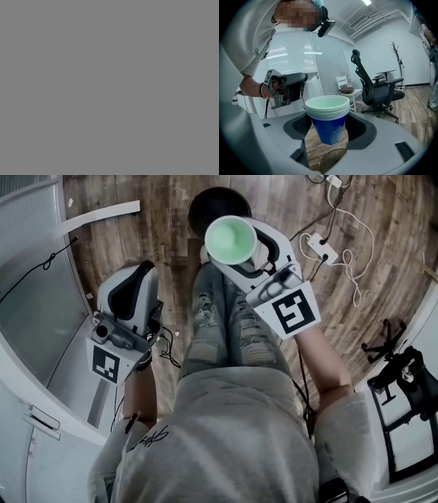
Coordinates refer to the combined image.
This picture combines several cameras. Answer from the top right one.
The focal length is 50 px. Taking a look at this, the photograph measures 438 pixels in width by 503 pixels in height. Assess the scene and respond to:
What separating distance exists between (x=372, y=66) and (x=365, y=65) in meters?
0.313

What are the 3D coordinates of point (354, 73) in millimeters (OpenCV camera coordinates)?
(965, -432, 1820)

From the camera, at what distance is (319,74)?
114.7 centimetres

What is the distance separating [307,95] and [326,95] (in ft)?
1.444

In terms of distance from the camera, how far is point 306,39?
1.040m

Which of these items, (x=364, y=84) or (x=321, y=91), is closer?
(x=364, y=84)

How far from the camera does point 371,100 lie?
488mm

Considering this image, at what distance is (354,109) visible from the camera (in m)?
0.957

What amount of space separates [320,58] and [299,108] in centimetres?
122.3

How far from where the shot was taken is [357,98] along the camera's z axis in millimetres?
1625

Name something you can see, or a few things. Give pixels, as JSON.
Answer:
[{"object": "trash bin", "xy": [322, 161]}]

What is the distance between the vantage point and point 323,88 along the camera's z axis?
1.176m

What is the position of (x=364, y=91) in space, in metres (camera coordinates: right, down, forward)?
(0.498, 0.090, 0.642)

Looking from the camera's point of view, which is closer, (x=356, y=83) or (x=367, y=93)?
(x=367, y=93)

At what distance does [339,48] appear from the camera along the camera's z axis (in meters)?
1.551

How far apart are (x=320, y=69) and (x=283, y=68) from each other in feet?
2.596

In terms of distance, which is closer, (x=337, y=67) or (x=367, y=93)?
(x=367, y=93)

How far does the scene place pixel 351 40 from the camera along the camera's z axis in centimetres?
208.0
